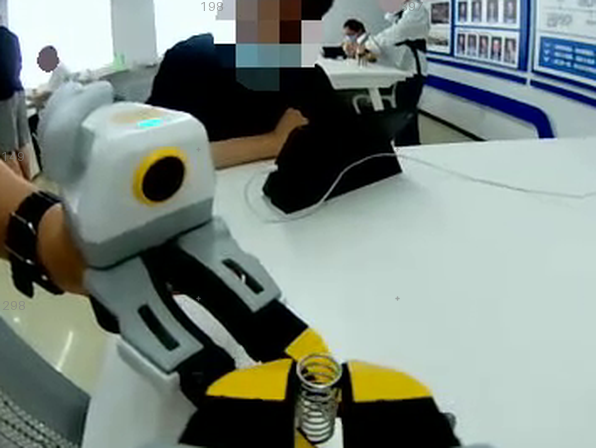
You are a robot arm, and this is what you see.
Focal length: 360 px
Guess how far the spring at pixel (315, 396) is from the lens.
Looks like 11.4 centimeters.
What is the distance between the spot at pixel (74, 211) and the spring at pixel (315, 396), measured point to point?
roughly 12.2 centimeters
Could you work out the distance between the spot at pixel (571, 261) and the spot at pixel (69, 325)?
The distance is about 172.0 centimeters.
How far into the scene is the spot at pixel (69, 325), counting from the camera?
Approximately 131.0 centimeters.
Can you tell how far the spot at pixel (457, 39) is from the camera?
Roughly 298.4 centimeters from the viewpoint.
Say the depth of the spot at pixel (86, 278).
The depth is 14.3 centimeters.
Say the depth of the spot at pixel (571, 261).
Looks like 31.9 centimeters.
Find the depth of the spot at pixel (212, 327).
Roughly 29.0 centimeters.
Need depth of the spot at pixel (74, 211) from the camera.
About 13.1 centimeters.
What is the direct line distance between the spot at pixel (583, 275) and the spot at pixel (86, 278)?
Around 43.9 centimeters.
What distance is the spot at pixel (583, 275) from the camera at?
Depth: 29.5 centimeters.
